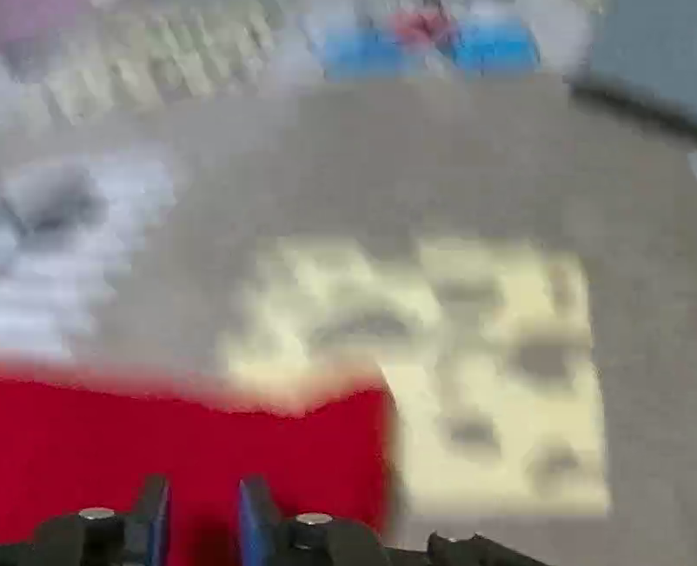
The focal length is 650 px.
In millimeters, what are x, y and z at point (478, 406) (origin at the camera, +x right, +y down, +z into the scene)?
(44, 40, 212)

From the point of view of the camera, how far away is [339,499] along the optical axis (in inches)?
7.07

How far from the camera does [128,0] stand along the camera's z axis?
1041 millimetres

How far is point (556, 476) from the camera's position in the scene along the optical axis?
0.605 feet

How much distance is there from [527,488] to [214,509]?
0.093 meters

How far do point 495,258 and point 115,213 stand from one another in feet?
0.700

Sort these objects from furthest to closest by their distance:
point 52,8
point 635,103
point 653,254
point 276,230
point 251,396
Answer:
point 52,8 > point 635,103 > point 276,230 > point 653,254 > point 251,396

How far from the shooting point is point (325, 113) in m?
0.428

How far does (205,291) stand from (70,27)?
0.899 m

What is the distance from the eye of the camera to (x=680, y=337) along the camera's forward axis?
22.3 cm

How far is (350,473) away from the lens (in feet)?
0.618

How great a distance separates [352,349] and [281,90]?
0.298m

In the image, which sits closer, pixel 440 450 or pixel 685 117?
pixel 440 450

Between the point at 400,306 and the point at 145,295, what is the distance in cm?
11.6

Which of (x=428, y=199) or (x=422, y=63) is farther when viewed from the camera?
(x=422, y=63)

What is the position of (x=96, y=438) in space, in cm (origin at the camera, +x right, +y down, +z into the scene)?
(-8.8, 5.5, 21.1)

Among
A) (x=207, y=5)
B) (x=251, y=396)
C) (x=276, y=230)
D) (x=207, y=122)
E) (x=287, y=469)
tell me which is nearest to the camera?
(x=287, y=469)

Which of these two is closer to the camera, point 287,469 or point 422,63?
point 287,469

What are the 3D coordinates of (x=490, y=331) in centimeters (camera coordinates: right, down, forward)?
(5.4, 1.7, 24.0)

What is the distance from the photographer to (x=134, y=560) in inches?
3.42

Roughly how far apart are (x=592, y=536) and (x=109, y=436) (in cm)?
16.3

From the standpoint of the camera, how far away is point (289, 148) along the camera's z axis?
39.2 centimetres

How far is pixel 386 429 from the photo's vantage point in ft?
0.677
